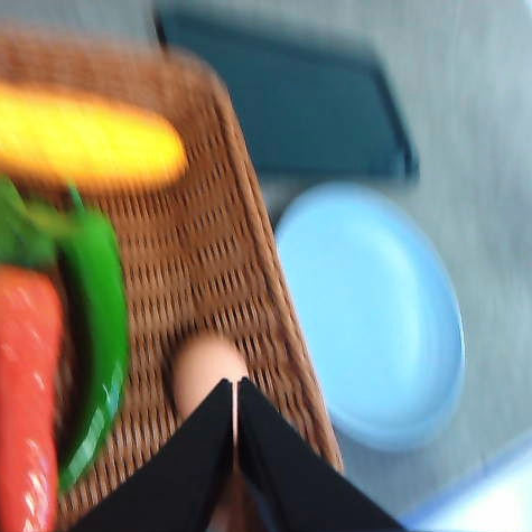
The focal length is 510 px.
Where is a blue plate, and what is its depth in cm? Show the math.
Location: (367, 279)
Endpoints: (337, 183), (421, 443)
Size in pixels = √((421 - 337)² + (443 - 183)²) = 273 px
Real size ≈ 22.7 cm
Distance from the camera = focal length · real size / size in pixels = 510 · 22.7 / 273 = 42.4 cm
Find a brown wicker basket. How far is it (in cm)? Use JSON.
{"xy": [201, 268], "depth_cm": 32.7}
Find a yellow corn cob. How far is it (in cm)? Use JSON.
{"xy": [49, 134], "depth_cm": 26.4}
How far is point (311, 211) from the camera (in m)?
0.428
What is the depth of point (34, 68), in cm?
28.5
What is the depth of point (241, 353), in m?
0.306
